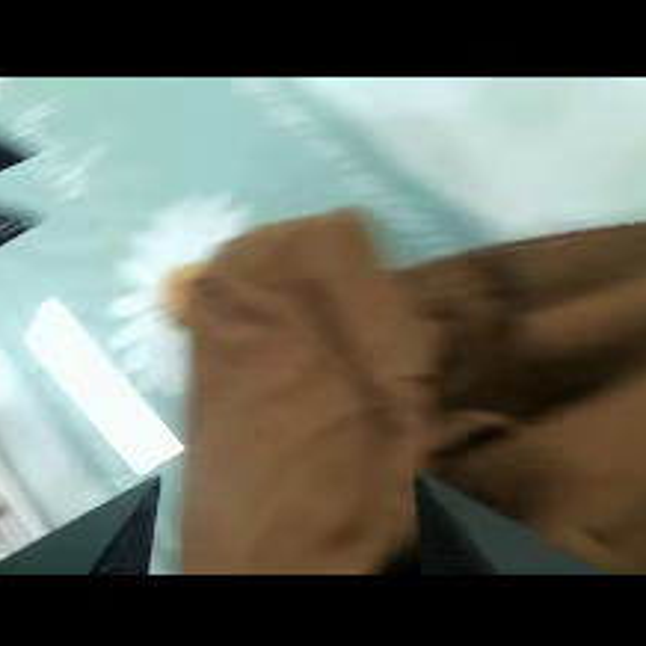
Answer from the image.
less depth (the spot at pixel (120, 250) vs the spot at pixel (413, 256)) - the spot at pixel (413, 256)
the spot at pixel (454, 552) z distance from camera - 16.5 cm
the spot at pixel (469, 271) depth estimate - 32.2 cm
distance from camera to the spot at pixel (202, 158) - 42.3 cm
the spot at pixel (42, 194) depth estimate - 48.6 cm
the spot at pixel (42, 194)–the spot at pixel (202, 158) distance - 14.3 cm
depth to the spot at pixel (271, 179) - 39.8 cm
